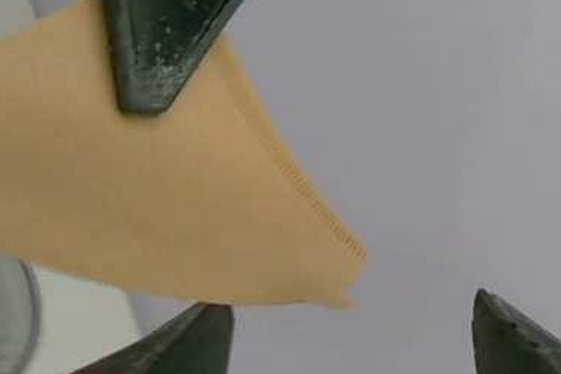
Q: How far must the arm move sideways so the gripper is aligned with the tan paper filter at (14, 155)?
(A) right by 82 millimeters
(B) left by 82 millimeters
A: B
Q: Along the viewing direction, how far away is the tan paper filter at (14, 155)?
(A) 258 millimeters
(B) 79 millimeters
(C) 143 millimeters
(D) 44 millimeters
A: C
